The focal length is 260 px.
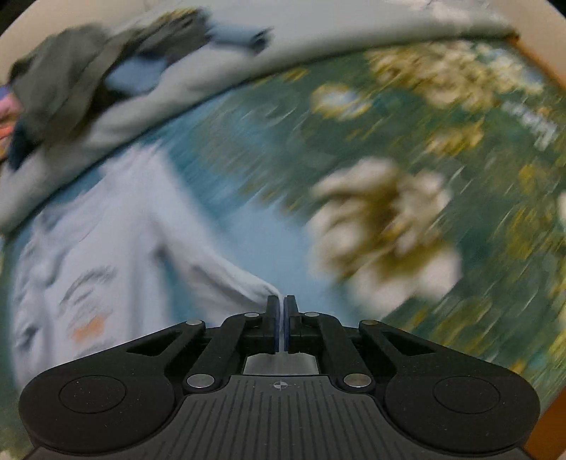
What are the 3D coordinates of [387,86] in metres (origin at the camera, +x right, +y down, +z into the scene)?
(0.154, -0.229, 0.315)

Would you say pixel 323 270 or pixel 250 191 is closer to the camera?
pixel 323 270

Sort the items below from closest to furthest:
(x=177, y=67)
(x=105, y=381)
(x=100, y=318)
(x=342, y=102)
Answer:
(x=105, y=381), (x=100, y=318), (x=342, y=102), (x=177, y=67)

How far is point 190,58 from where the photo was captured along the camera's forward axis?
1.189 ft

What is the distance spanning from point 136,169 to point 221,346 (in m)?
0.351

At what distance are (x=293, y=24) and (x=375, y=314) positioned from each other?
18.32 inches

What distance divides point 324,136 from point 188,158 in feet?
0.573

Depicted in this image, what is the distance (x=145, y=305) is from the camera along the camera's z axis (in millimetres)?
243

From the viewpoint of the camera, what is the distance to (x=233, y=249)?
255mm

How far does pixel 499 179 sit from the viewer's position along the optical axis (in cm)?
23.0

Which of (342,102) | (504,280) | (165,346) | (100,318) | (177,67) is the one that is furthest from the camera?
(177,67)

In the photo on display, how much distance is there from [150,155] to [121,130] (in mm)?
85

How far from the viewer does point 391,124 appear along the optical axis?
28.4cm

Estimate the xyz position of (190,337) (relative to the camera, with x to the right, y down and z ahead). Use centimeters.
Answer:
(-2.9, 3.0, 7.7)

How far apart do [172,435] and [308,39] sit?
1.560ft

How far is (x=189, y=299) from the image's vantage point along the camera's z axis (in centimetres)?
22.8

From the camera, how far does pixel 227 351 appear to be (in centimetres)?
7.1

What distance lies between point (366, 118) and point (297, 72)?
6.05 inches

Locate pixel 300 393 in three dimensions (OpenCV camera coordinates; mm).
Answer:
(4, 34, 53)

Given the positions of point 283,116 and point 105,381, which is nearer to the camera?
point 105,381

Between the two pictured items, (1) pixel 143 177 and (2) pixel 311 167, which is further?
(1) pixel 143 177

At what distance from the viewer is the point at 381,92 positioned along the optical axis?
31.1 centimetres

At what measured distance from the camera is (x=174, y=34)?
1.108 feet
